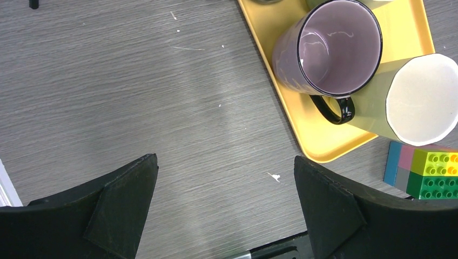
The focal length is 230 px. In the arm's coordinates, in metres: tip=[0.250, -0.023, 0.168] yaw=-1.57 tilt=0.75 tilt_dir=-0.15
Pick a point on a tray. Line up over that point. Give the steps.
Tray: pixel (327, 140)
Spot straight below the gripper: (210, 128)
Offset right in the image ≈ 0.162 m
Offset up in the image ≈ -0.021 m
Image right, in the arm's axes = (cos(yaw), sin(yaw)) = (cos(-1.57), sin(-1.57)) = (0.001, -1.000)
Image up, in the arm's axes = (-sin(yaw), cos(yaw)) = (1.000, 0.001)
Move = offset right * image right + offset up * image up = 0.162 * (0.001, -1.000) + (-0.021) * (1.000, 0.001) = (-0.021, -0.162) m
Target = tip + move = (0.250, -0.023) + (-0.021, -0.162) = (0.229, -0.185) m
Length of the move = sqrt((-0.021)^2 + (-0.162)^2) = 0.163 m
Lined up before the move (within 0.02 m)? 0.163 >= 0.02, so no
